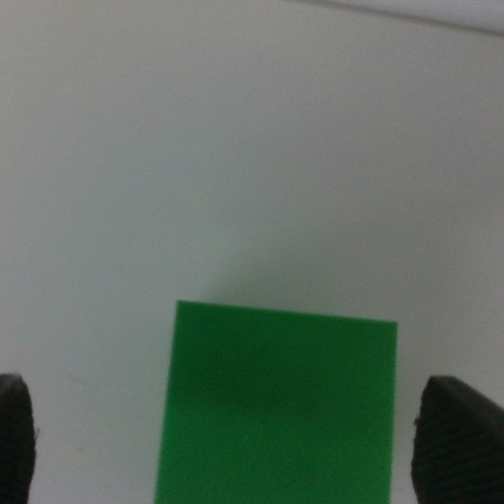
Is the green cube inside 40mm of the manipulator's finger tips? yes
